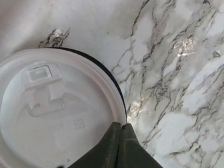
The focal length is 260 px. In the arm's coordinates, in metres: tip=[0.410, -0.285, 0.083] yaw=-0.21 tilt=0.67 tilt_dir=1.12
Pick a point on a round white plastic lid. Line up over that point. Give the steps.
Round white plastic lid: at (41, 110)
Where the gripper would land: (117, 119)
Offset right in the image ≈ -0.049 m
Offset up in the image ≈ 0.004 m
Image right, in the arm's axes = (cos(yaw), sin(yaw)) = (cos(-0.21), sin(-0.21)) = (0.978, -0.208)
Image up, in the arm's axes = (-sin(yaw), cos(yaw)) = (0.208, 0.978)
Move = offset right × image right + offset up × image up = -0.049 × (0.978, -0.208) + 0.004 × (0.208, 0.978) = (-0.047, 0.014) m
Goal = tip + move = (0.410, -0.285) + (-0.047, 0.014) = (0.363, -0.271) m
Length of the move = √((-0.047)² + 0.014²) = 0.049 m
Lined up before moving (within 0.02 m)? 0.049 ≥ 0.02, so no
